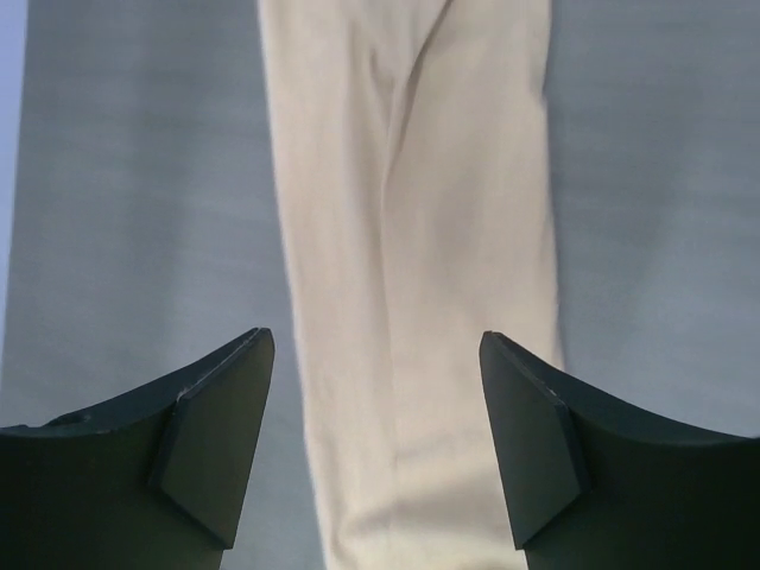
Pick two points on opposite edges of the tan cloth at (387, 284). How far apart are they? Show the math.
Actual size ≈ 19.1 cm
Opposite edges: (291, 287), (555, 280)
Size in pixels = sqrt((555 - 291)^2 + (287 - 280)^2) = 264 px
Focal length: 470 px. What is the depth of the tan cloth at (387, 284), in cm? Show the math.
Depth = focal length * actual size / size in pixels = 470 * 19.1 / 264 = 34.0 cm
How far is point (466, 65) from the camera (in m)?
0.301
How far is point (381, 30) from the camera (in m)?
0.320
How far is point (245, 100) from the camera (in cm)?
36.5
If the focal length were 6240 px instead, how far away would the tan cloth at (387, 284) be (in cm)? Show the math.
Depth = focal length * actual size / size in pixels = 6240 * 19.1 / 264 = 451.5 cm
